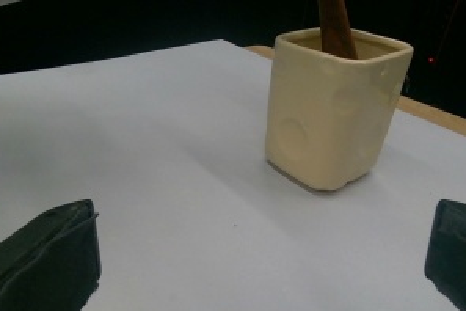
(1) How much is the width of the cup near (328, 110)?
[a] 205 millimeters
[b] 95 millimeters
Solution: b
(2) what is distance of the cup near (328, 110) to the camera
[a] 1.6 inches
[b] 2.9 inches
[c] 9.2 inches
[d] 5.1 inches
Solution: c
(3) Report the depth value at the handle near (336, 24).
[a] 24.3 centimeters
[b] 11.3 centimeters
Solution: a
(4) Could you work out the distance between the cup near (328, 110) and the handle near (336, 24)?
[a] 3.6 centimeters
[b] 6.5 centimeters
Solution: b
